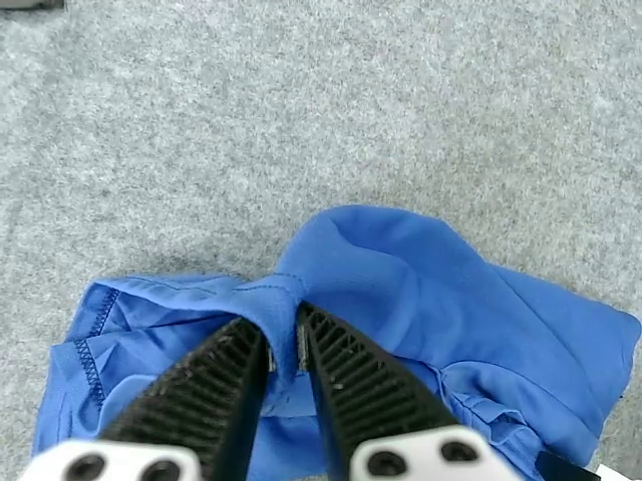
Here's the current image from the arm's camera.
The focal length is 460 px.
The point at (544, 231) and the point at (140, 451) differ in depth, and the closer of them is the point at (140, 451).
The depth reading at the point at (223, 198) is 277 mm.
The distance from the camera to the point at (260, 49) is 279 mm.
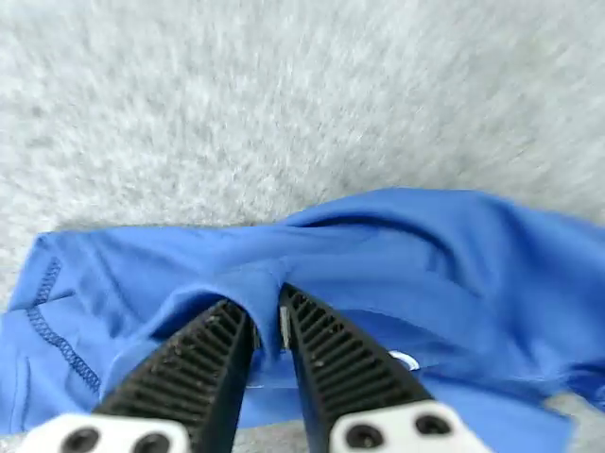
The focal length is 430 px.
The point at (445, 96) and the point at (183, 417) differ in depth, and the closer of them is the point at (183, 417).
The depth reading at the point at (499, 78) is 238 mm.
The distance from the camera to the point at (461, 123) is 240 mm.
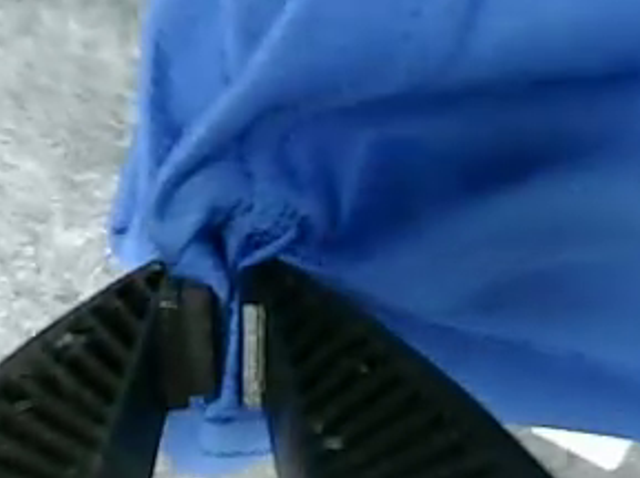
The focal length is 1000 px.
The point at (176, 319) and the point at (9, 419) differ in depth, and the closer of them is the point at (9, 419).
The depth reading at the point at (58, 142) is 134 mm.
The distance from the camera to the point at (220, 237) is 134 mm.
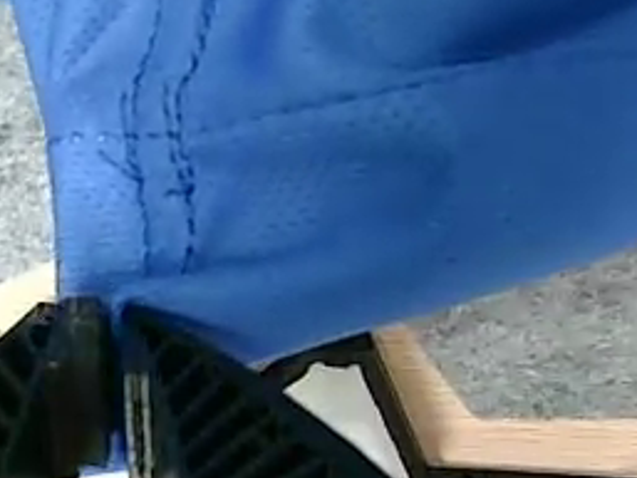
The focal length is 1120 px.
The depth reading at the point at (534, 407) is 262 mm.
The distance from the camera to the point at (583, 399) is 262 mm.
